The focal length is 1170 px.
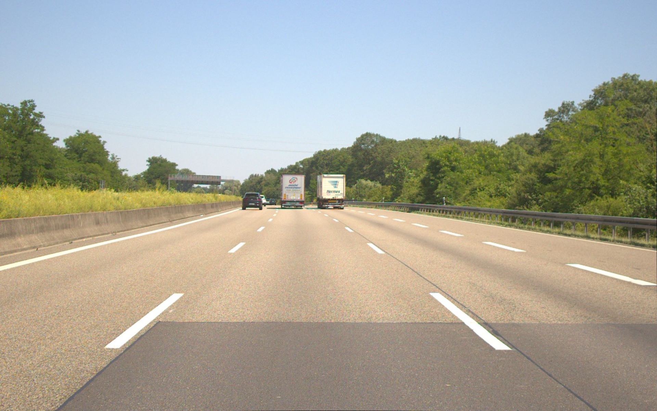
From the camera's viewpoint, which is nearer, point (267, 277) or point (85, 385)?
point (85, 385)

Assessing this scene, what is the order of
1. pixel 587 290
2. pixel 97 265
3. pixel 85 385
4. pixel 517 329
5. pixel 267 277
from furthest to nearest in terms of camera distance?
pixel 97 265
pixel 267 277
pixel 587 290
pixel 517 329
pixel 85 385

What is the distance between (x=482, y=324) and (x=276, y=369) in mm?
4180

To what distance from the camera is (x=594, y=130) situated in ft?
192

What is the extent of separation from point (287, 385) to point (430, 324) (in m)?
4.64

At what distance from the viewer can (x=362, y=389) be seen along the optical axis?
9077 mm

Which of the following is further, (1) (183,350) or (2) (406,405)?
(1) (183,350)

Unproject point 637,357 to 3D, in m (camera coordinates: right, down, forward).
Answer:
(2.91, 1.45, 10.97)

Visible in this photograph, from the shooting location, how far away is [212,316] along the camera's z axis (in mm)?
14185

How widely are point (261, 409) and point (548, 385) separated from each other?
2.53 meters

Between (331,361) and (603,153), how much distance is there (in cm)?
4542

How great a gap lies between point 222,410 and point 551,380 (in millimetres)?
2973

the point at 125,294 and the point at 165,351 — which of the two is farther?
the point at 125,294

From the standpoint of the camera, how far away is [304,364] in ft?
33.8

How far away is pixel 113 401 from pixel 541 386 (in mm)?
3332

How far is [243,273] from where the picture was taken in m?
21.6

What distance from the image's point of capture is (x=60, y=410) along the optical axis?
809 cm

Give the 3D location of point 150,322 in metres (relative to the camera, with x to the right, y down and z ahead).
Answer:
(-2.02, 1.38, 13.48)

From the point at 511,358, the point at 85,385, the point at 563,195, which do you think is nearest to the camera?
the point at 85,385

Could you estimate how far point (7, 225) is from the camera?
27.7 m

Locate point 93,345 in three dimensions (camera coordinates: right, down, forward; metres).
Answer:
(-2.28, 1.41, 11.49)

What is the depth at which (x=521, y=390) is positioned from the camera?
9082 millimetres

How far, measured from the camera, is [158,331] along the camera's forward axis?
12682 mm
